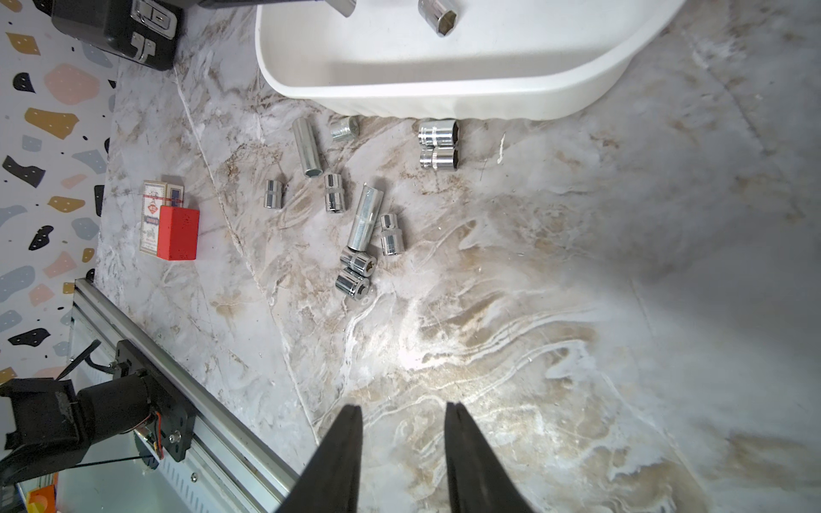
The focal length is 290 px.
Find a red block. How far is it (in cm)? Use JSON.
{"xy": [178, 219], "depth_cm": 33.8}
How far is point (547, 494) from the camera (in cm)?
18.1
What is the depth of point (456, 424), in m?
0.08
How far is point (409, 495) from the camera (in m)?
0.23
